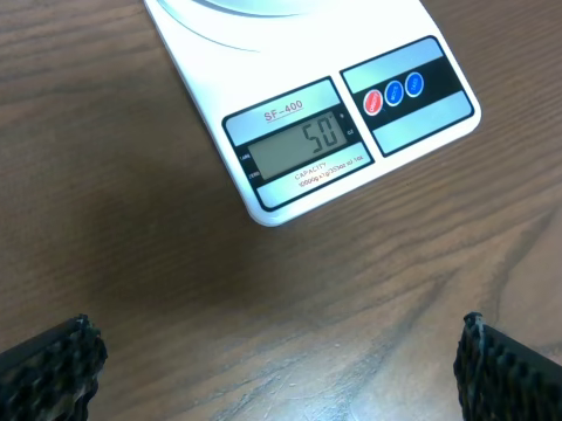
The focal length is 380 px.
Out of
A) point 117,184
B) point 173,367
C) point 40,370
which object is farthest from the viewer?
point 117,184

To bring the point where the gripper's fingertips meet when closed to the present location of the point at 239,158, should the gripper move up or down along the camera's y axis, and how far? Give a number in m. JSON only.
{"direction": "up", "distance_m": 0.061}

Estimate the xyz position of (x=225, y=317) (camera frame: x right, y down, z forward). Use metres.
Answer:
(-0.028, 0.054, 0.193)

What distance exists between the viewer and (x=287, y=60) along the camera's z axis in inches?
8.27

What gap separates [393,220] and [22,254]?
0.644ft

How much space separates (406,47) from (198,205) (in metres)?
0.152

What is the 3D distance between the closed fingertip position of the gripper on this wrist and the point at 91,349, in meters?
0.048

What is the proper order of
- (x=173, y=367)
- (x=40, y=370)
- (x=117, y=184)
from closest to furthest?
(x=40, y=370)
(x=173, y=367)
(x=117, y=184)

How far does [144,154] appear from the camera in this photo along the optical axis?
0.211 metres

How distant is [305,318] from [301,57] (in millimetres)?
142

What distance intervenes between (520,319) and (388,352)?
7.8 cm

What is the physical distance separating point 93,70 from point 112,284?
125 mm

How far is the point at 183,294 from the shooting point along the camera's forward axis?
193mm

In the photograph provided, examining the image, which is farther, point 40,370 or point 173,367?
point 173,367

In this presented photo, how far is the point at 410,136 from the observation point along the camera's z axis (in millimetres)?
214

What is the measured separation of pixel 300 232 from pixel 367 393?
0.290 ft

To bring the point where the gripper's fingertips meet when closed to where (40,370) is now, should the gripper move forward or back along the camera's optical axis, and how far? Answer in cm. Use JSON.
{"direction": "back", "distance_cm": 1.9}

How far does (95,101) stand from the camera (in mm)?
216

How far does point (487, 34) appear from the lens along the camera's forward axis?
257mm

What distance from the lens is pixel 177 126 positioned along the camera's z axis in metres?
0.217

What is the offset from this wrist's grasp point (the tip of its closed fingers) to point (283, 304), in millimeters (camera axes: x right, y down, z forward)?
(2, 15, 102)

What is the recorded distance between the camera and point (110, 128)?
0.213m

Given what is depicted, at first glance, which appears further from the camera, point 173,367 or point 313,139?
point 313,139

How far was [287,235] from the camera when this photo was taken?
20.7 centimetres

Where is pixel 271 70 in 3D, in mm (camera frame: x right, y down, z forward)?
(-6, -76, 207)

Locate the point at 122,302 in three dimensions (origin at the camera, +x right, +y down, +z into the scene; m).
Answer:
(-0.079, 0.046, 0.190)

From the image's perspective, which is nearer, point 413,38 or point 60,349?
point 60,349
